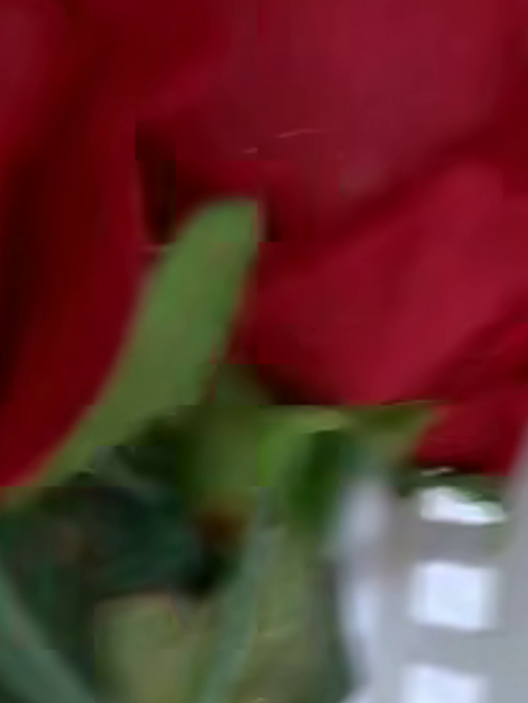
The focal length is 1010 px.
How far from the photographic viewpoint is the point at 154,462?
5.79 inches

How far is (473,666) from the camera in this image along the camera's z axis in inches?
9.07

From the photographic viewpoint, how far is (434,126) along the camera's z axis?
0.144 metres

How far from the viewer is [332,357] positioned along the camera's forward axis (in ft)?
0.463
